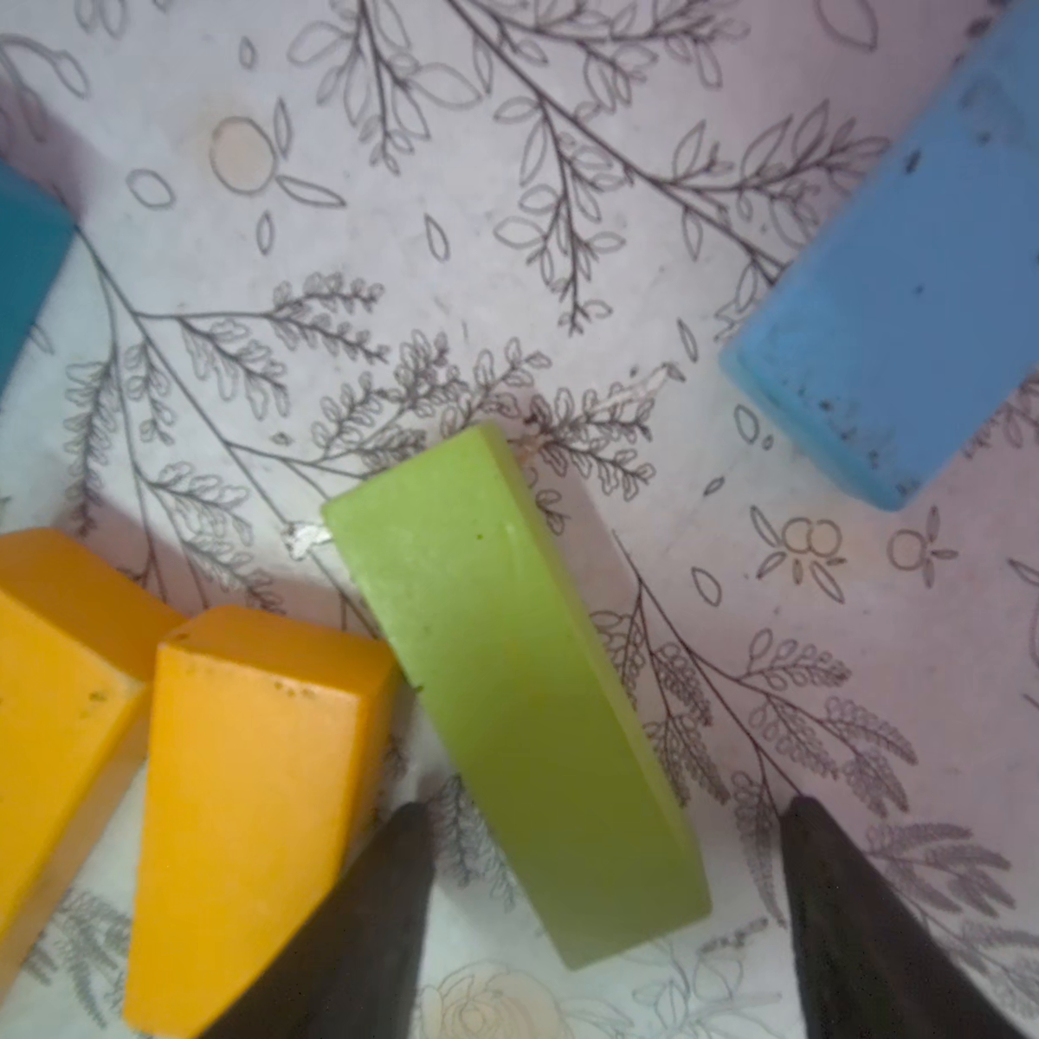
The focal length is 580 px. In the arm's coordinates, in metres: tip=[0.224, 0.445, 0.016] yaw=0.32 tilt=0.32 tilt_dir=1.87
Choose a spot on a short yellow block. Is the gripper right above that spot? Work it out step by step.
Short yellow block: pixel (249, 809)
Going straight down, the gripper lands at: (606, 842)
Error right in the picture ≈ -0.051 m
Error up in the picture ≈ 0.013 m
Picture right, in the arm's axes = (cos(yaw), sin(yaw)) = (cos(0.32), sin(0.32)) = (0.949, 0.315)
Picture up, in the arm's axes = (-sin(yaw), cos(yaw)) = (-0.315, 0.949)
Move = error right × picture right + error up × picture up = -0.051 × (0.949, 0.315) + 0.013 × (-0.315, 0.949) = (-0.052, -0.004) m
Goal = tip + move = (0.224, 0.445) + (-0.052, -0.004) = (0.172, 0.441) m
Distance to move = √((-0.052)² + (-0.004)²) = 0.052 m
Lined up (within 0.02 m)? 0.052 ≥ 0.02, so no
